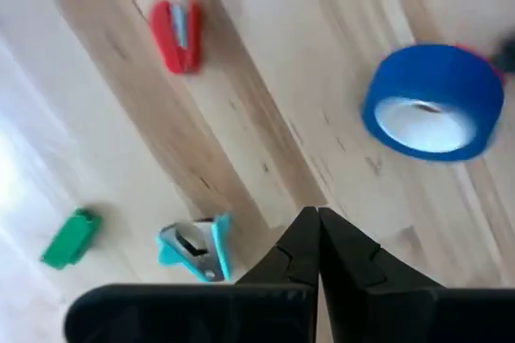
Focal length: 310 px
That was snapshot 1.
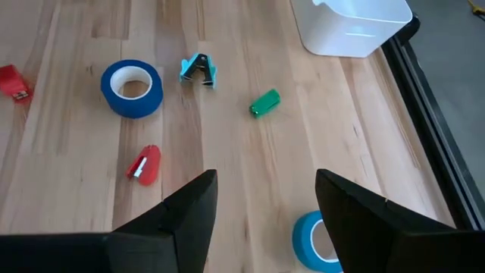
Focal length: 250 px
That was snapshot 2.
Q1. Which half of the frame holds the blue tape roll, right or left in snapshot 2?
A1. left

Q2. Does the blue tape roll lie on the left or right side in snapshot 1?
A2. right

